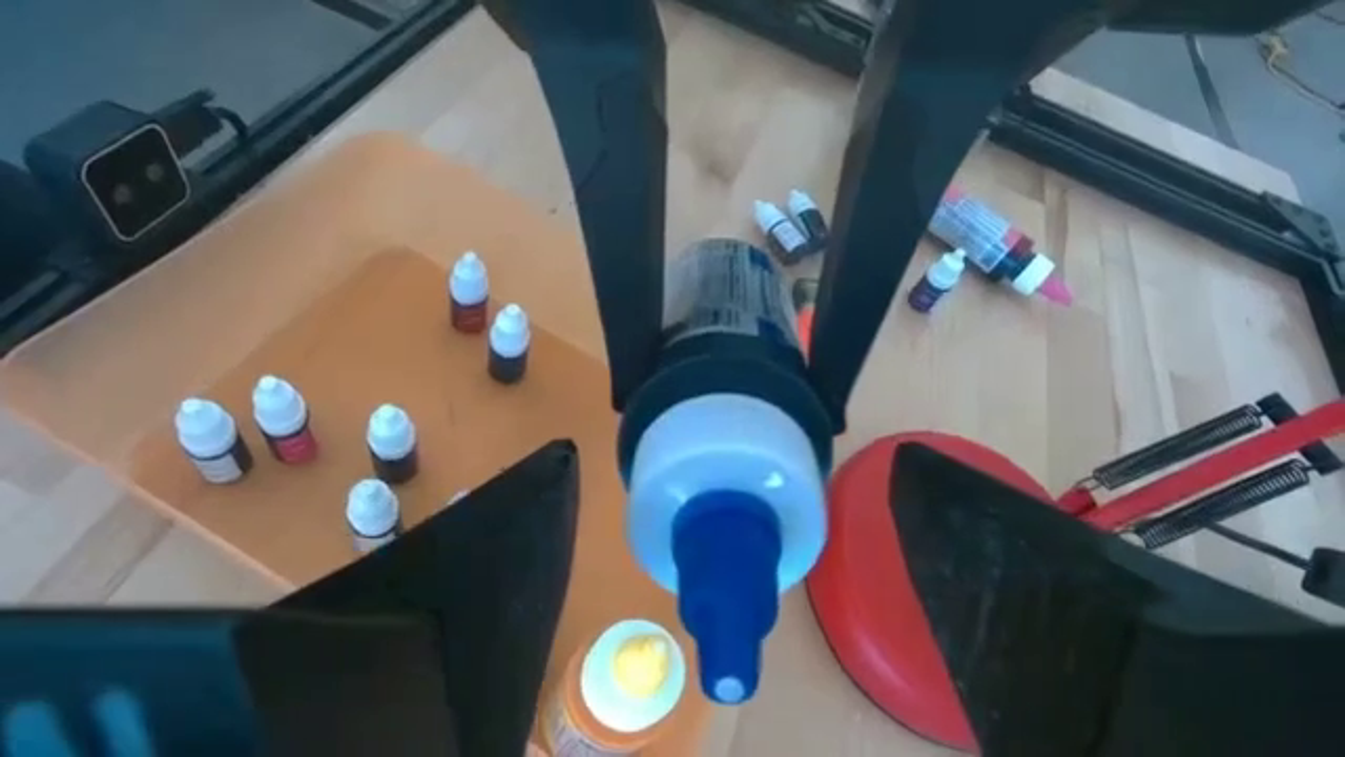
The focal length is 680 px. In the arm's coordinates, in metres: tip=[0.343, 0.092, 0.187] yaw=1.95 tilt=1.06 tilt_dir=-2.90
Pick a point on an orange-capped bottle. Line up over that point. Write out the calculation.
Orange-capped bottle: at (621, 673)
Spot straight below the gripper: (736, 492)
Gap right in the picture ~ 0.000 m
Gap up in the picture ~ -0.002 m
Picture right, in the arm's axes = (cos(yaw), sin(yaw)) = (cos(1.95), sin(1.95)) = (-0.370, 0.929)
Picture up, in the arm's axes = (-sin(yaw), cos(yaw)) = (-0.929, -0.370)
Move = gap right * picture right + gap up * picture up = 0.000 * (-0.370, 0.929) + (-0.002) * (-0.929, -0.370) = (0.002, 0.001) m
New position = tip + move = (0.343, 0.092) + (0.002, 0.001) = (0.345, 0.093) m
Length of the move = sqrt(0.002**2 + 0.001**2) = 0.002 m
Lined up before the move (within 0.02 m)? 0.002 < 0.02, so yes
